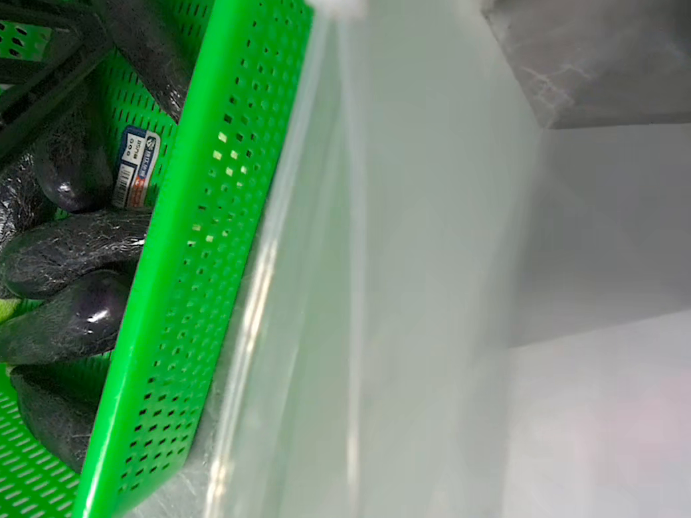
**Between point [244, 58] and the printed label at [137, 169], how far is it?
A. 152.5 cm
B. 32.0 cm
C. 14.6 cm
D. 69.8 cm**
C.

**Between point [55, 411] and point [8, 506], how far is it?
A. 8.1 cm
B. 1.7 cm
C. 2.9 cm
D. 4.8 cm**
D.

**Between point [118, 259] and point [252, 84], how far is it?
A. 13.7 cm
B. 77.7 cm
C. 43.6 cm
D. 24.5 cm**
A.

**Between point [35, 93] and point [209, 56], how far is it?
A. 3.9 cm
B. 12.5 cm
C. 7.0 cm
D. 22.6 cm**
C.

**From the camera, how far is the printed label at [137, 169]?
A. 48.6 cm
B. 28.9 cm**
B.

